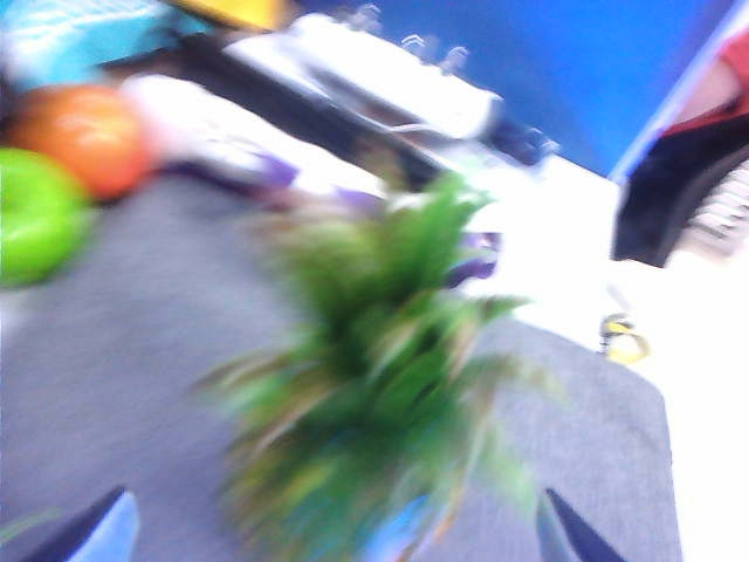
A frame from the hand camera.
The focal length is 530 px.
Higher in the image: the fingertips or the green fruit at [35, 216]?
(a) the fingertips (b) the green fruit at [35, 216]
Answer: (b)
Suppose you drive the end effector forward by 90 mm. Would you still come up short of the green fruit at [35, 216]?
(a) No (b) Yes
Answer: (b)
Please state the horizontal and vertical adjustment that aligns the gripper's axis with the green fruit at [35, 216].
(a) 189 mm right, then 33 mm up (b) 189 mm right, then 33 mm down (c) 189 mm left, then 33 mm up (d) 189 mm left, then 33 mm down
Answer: (d)
